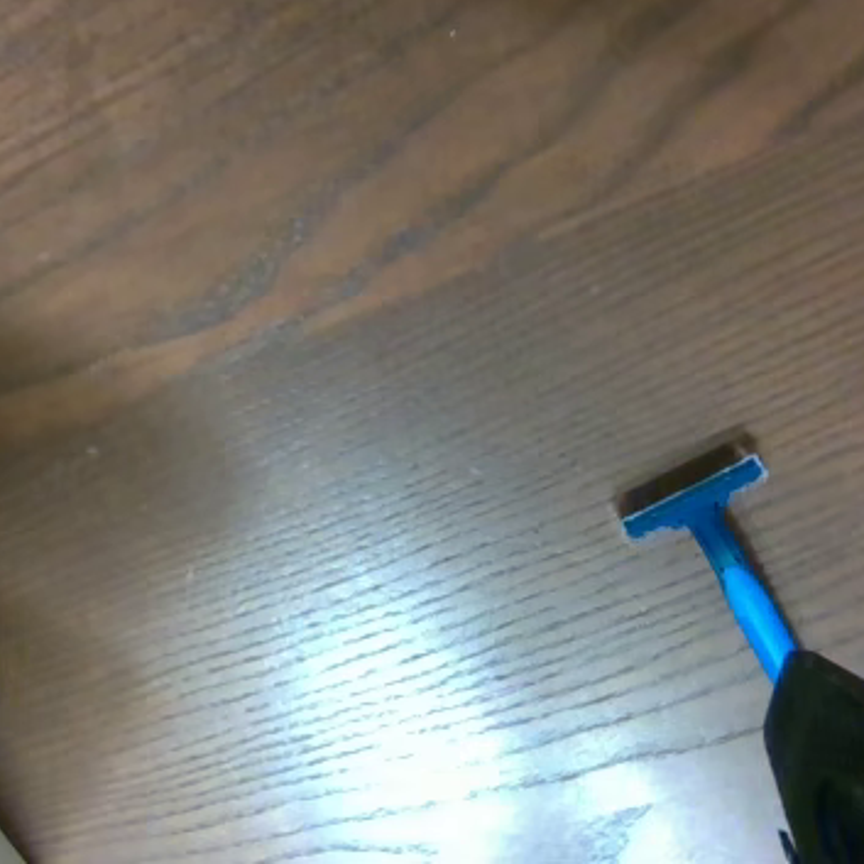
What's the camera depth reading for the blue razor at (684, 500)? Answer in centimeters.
22.7

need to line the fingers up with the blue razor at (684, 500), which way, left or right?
right

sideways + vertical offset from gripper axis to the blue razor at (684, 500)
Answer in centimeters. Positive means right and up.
[8.8, -4.4]

